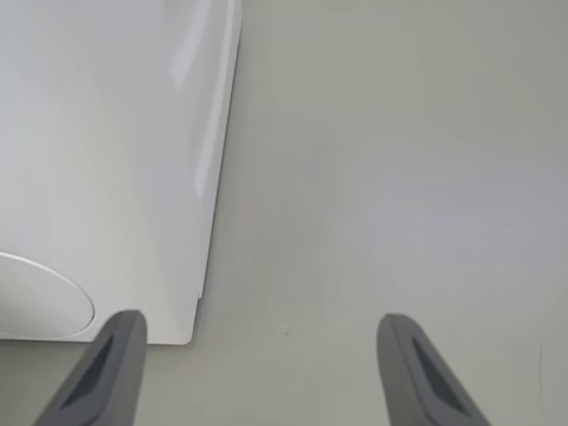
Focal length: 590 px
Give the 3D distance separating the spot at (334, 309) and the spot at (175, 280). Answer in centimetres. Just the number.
12.9
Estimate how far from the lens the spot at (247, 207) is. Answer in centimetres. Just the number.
45.9
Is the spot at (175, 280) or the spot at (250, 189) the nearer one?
spot at (175, 280)
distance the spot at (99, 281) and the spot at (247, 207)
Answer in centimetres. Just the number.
17.2
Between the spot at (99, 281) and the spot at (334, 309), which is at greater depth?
spot at (334, 309)
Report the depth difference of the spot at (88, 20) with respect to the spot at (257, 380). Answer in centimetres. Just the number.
-18.2
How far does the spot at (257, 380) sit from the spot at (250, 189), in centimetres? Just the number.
16.1
